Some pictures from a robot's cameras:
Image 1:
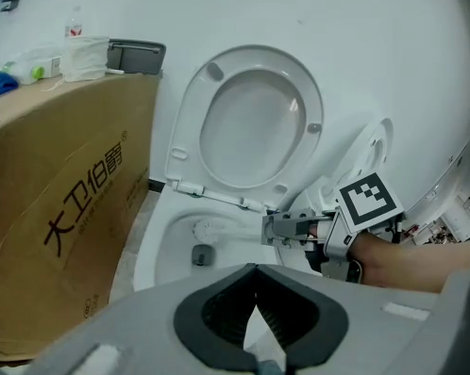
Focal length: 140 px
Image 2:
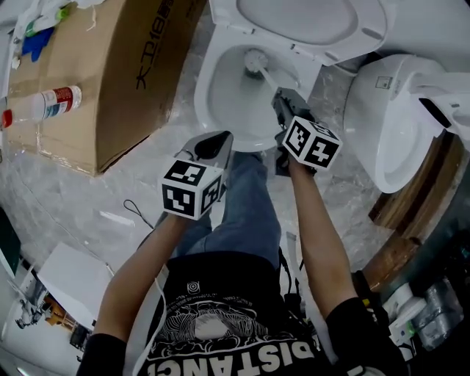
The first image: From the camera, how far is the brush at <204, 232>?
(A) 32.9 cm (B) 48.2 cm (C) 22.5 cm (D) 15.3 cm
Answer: (B) 48.2 cm
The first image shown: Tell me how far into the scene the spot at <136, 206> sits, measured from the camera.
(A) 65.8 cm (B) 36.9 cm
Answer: (A) 65.8 cm
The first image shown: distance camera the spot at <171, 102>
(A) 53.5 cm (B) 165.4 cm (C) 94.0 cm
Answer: (A) 53.5 cm
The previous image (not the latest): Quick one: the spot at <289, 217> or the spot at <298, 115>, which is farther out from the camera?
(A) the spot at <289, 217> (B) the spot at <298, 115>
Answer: (B) the spot at <298, 115>
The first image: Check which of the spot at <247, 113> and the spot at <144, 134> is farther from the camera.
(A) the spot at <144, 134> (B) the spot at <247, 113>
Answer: (A) the spot at <144, 134>
